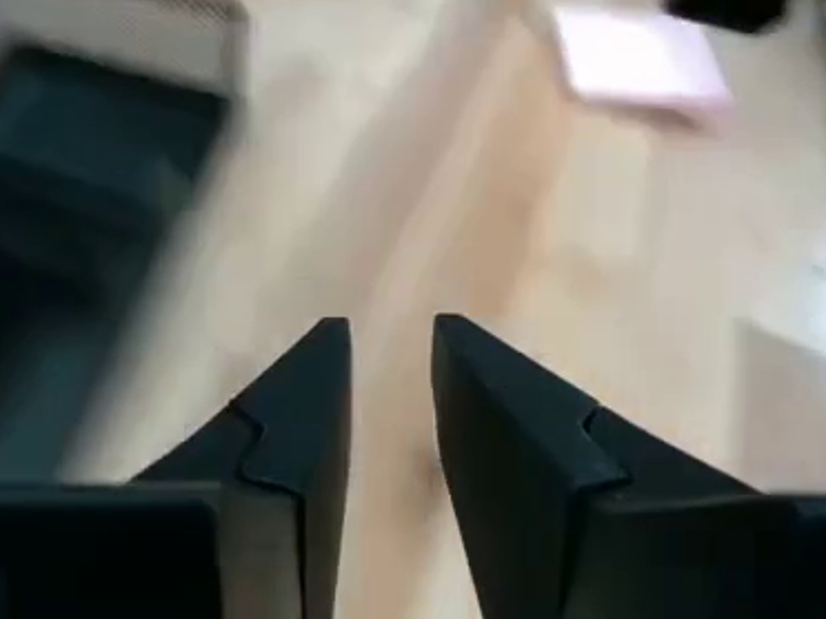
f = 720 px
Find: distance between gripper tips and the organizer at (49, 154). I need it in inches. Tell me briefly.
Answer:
8.0 inches, roughly.
